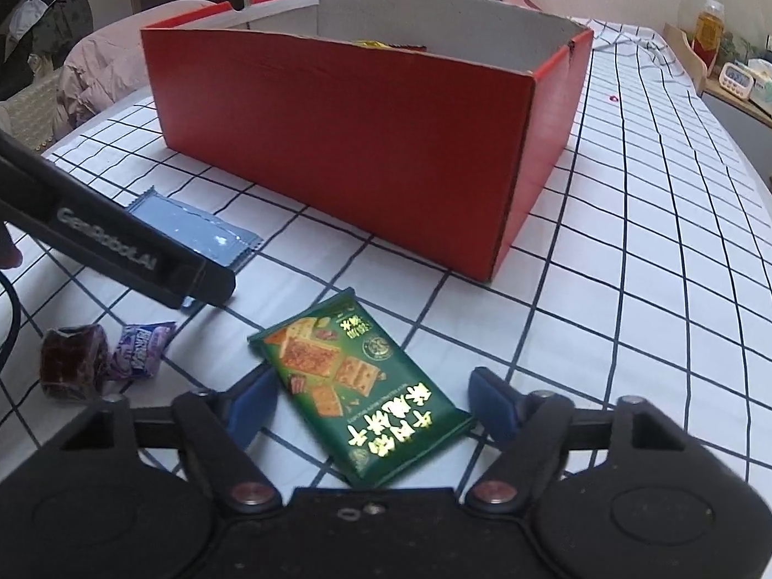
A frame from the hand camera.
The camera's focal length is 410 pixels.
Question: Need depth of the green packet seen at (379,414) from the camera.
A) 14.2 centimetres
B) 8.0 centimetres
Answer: A

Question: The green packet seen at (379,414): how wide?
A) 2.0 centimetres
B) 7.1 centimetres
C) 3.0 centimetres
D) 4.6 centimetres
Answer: D

